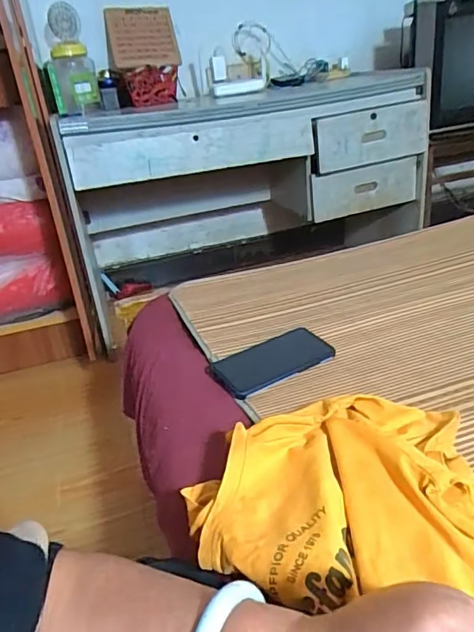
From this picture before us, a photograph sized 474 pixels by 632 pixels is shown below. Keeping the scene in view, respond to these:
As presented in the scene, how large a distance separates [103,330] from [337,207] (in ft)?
2.885

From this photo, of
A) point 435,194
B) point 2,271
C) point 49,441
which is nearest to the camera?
point 49,441

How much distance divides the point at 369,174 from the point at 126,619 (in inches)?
59.60

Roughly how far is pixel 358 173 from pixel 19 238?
106.0 centimetres

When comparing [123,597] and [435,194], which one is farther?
[435,194]

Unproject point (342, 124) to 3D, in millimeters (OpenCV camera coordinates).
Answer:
(312, -567, 1485)

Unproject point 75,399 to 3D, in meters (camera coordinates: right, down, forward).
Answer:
(-0.471, 0.244, 1.463)

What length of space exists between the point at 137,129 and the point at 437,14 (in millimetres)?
992

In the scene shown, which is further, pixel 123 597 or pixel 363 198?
pixel 363 198

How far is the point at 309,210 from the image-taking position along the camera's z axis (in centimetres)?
171.3

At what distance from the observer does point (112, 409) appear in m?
1.371

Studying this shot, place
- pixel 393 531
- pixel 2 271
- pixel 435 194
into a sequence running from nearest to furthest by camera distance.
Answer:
pixel 393 531, pixel 2 271, pixel 435 194

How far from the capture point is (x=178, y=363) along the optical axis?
72.4cm

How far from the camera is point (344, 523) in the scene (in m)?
0.398

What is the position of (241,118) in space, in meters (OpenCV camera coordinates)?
(0.014, -0.573, 1.451)

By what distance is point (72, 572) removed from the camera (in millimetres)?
340

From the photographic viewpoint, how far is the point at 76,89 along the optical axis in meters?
1.778

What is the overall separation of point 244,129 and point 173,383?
1.016 meters

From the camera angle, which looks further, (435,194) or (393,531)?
(435,194)

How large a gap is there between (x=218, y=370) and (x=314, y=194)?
1.120m

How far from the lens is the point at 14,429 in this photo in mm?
1384

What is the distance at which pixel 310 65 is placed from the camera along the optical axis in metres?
1.800

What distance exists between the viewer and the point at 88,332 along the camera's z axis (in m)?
1.612
